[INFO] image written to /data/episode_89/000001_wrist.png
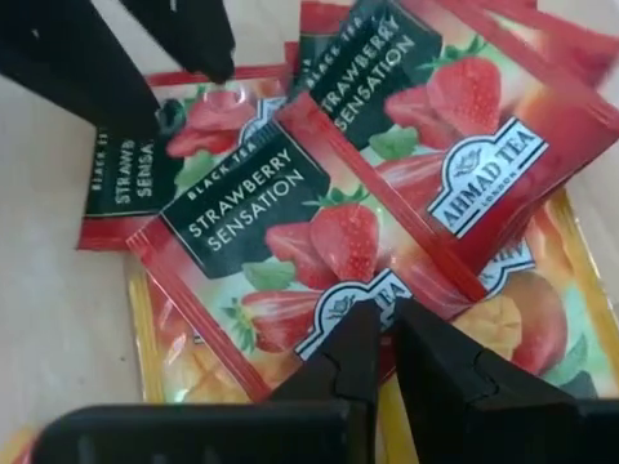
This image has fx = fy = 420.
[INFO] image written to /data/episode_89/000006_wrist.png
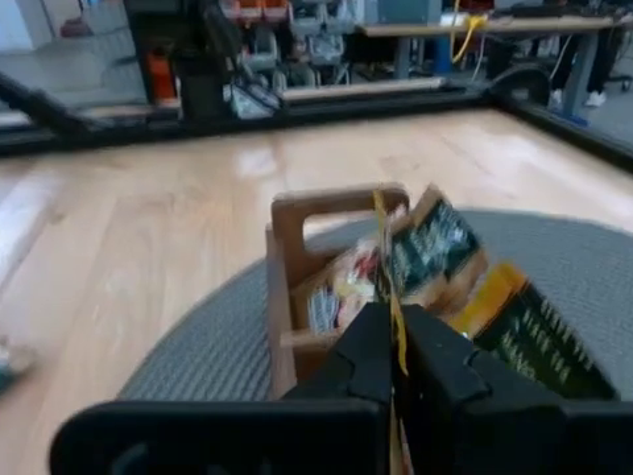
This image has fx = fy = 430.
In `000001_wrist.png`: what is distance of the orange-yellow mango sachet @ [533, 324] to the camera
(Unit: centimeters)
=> Approximately 9.9 centimetres.
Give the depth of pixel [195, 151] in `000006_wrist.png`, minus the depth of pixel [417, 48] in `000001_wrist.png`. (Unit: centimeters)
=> 35.0 centimetres.
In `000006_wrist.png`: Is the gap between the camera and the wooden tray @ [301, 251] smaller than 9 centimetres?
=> Nope.
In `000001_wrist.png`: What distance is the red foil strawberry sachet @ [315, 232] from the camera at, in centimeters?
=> Approximately 10.9 centimetres.
